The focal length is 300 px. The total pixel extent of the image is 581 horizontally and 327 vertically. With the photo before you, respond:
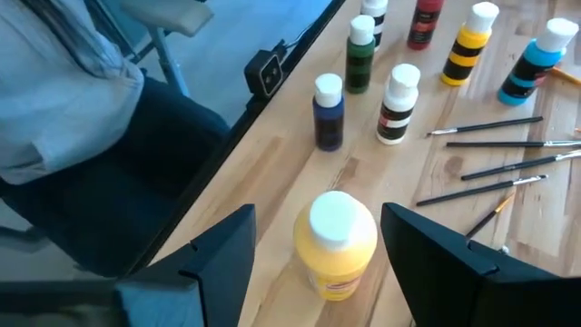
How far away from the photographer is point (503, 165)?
0.328m

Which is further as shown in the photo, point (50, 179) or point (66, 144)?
point (50, 179)

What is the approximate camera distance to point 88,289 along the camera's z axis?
0.034 metres

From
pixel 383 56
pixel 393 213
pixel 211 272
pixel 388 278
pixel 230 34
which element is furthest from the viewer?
pixel 230 34

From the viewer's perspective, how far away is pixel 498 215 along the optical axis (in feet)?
0.986

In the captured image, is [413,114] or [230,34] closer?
[413,114]

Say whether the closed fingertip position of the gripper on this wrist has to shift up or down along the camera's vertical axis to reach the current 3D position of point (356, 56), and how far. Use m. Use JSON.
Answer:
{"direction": "up", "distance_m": 0.146}

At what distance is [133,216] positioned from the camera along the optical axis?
0.461 m

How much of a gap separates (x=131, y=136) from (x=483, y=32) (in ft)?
1.742

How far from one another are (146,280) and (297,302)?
9.93 inches

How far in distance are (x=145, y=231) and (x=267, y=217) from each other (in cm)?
24.1

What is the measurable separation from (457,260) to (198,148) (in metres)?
0.466

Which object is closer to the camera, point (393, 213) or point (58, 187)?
point (393, 213)

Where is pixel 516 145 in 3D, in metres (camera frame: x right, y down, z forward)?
(0.255, -0.020, 0.336)

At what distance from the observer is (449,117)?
36.8cm

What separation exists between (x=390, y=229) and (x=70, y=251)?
562 millimetres

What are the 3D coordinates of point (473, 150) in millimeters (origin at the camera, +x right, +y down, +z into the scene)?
(207, -15, 342)

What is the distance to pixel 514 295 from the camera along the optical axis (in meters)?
0.050

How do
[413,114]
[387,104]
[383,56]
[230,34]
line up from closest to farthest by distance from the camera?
[387,104] < [413,114] < [383,56] < [230,34]

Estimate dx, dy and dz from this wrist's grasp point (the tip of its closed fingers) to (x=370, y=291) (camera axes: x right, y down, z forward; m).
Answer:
(0.060, 0.103, 0.169)

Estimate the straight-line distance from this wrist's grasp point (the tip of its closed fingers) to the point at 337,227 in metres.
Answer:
0.041

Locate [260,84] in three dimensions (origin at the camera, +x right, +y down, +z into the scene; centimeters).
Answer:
(-4.8, -10.3, 38.7)

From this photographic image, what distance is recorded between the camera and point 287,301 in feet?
0.921

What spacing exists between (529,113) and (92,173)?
0.641 m

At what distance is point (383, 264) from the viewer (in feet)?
0.946

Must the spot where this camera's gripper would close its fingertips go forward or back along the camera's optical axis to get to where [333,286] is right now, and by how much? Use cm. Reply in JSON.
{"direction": "forward", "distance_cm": 8.7}

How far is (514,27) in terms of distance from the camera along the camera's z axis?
1.439 feet
